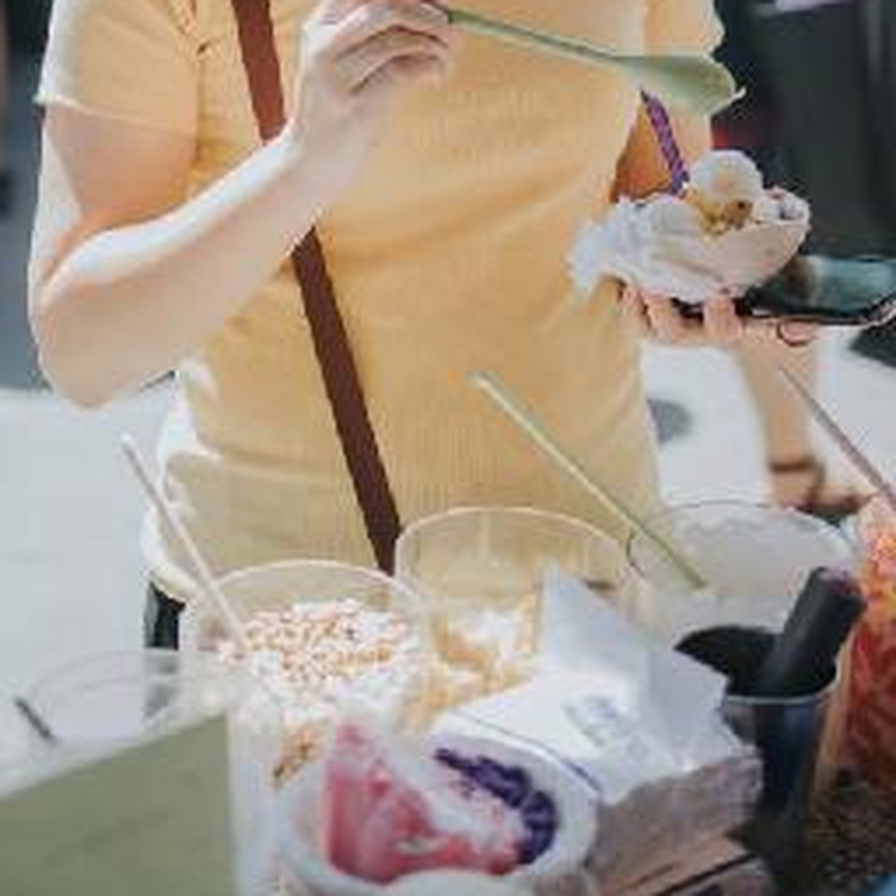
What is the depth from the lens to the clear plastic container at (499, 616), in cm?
140.8
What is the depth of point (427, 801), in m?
1.095
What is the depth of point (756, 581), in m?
1.403
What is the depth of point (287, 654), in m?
1.331
